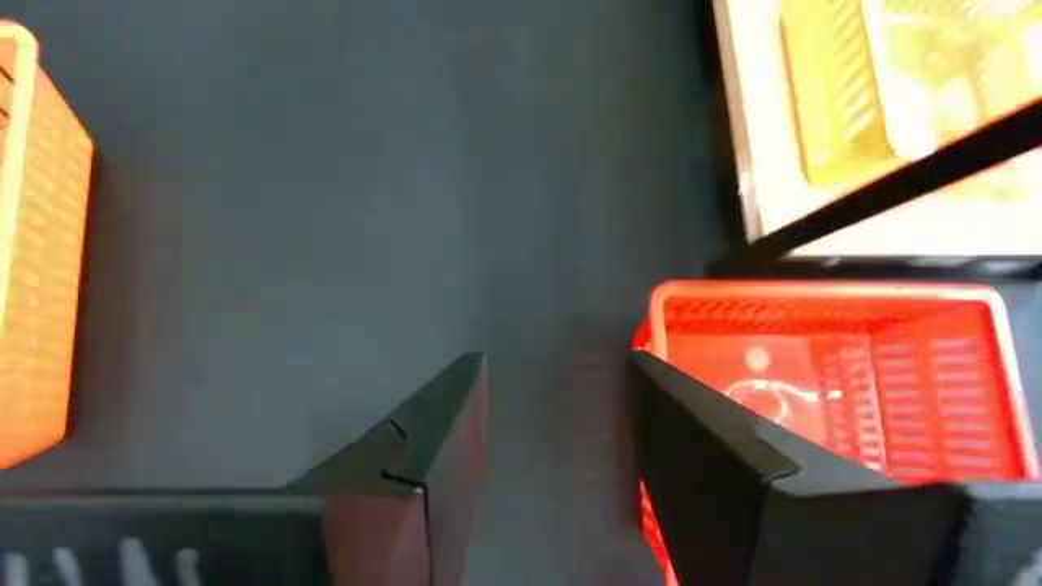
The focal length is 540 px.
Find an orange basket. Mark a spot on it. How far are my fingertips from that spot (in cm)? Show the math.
Where the fingertips would meet: at (569, 384), depth ≈ 10.9 cm
Orange basket: at (49, 148), depth ≈ 18.8 cm
Ahead = object depth - fingertip depth = 18.8 - 10.9 = 7.9 cm
Right of the fingertips ≈ -17.7 cm
Down from the fingertips ≈ -7.0 cm
Distance = √(ahead² + right² + down²) = √(7.9² + (-17.7)² + (-7.0)²) = 20.6 cm
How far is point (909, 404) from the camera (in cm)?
23.2
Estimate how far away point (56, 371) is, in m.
0.193
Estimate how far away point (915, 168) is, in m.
0.148
